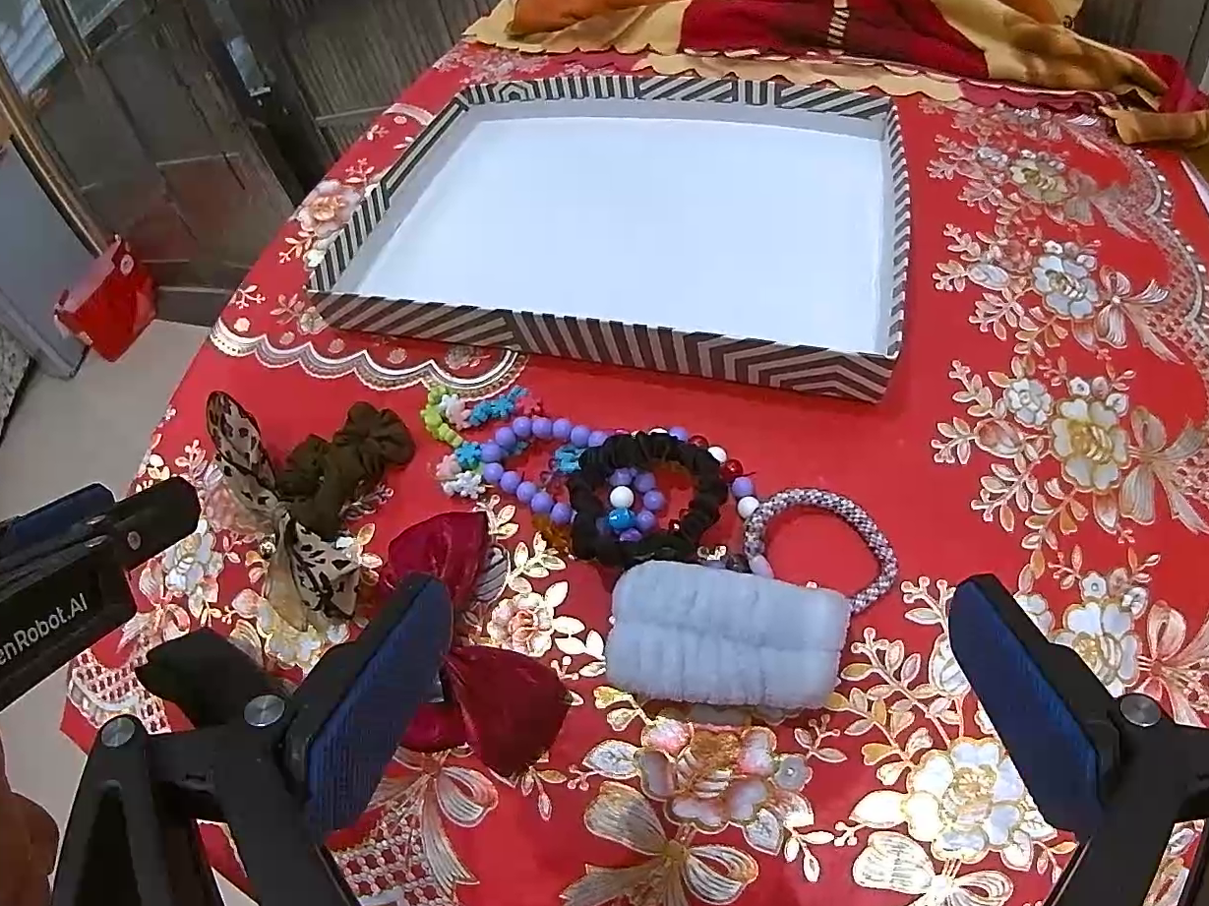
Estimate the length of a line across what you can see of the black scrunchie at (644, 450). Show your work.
Real span ≈ 6.2 cm
Opposite edges: (572, 506), (727, 489)
Span in the image = √((727 − 572)² + (506 − 489)²) = 156 px
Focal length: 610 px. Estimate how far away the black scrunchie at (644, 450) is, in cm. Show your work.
Depth = focal length × real span ÷ span in the image = 610 × 6.2 ÷ 156 = 24.2 cm
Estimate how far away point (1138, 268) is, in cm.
31.4
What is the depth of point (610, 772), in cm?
20.0
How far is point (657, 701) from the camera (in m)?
0.215
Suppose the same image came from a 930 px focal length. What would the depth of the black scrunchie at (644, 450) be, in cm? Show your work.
Depth = focal length × real span ÷ span in the image = 930 × 6.2 ÷ 156 = 37.0 cm
